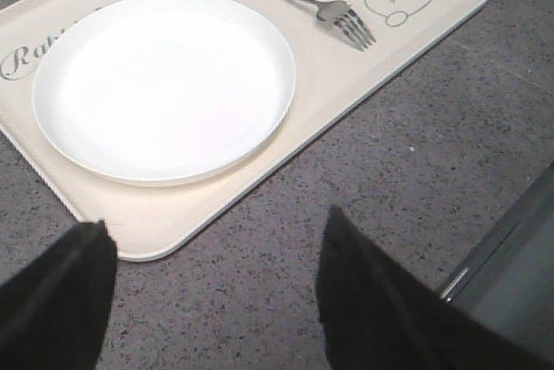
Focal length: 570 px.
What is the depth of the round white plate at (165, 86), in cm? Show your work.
True size: about 18.0 cm
Edges: (34, 89), (293, 89)
Size in pixels = 293 - 34 = 259 px
Depth = focal length * true size / size in pixels = 570 * 18.0 / 259 = 39.6 cm
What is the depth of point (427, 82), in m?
0.409
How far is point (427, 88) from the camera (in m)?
0.405
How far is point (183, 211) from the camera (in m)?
0.350
